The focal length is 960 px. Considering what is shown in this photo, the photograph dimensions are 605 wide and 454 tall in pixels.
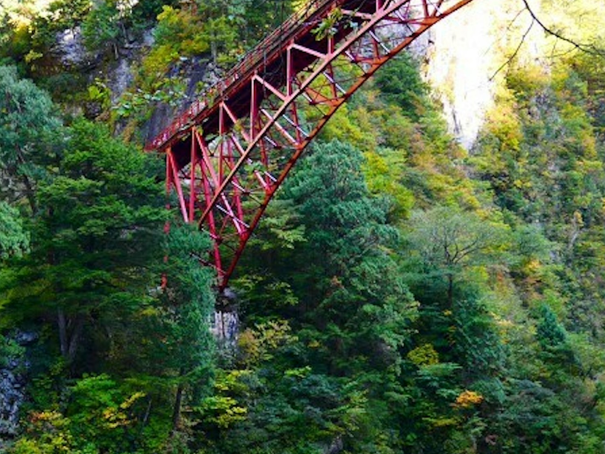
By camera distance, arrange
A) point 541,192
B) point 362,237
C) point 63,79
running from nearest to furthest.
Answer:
point 362,237, point 63,79, point 541,192

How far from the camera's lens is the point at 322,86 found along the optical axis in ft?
69.2

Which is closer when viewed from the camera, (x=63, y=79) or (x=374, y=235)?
(x=374, y=235)

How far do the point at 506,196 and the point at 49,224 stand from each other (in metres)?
27.1

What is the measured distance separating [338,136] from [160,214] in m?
11.7

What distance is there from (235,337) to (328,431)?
3.08 metres

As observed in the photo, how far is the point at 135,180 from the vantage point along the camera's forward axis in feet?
59.5

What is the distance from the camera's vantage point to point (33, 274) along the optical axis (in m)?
17.9

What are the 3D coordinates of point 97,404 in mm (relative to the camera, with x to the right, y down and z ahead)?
(-3850, 3329, 17497)

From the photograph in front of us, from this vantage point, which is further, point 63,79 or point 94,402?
point 63,79

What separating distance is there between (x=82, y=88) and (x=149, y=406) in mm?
13100

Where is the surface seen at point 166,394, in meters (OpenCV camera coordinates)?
(-2.71, 3.32, 18.64)

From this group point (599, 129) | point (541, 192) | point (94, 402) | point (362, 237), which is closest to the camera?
point (94, 402)

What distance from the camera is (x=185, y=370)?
1858 cm

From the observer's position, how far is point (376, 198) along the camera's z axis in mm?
24975

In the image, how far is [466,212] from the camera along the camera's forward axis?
3229cm

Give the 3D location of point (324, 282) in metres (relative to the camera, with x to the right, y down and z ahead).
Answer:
(0.49, 1.35, 23.23)

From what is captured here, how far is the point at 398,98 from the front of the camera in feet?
121

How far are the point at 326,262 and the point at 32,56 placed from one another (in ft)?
37.7

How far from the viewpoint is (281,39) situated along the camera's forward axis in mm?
20092

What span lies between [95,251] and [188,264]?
6.18 feet

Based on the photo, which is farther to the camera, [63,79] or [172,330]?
[63,79]

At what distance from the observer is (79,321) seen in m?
18.6
